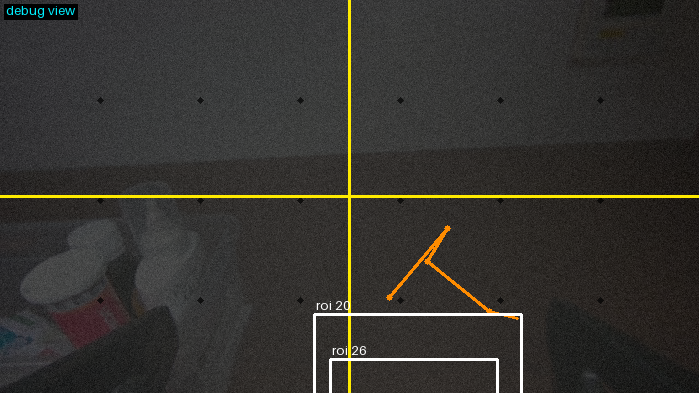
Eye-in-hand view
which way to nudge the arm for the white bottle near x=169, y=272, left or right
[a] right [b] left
[b] left
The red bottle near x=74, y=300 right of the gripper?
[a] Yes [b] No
[b] No
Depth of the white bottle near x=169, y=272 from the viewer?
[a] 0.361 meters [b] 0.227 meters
[b] 0.227 meters
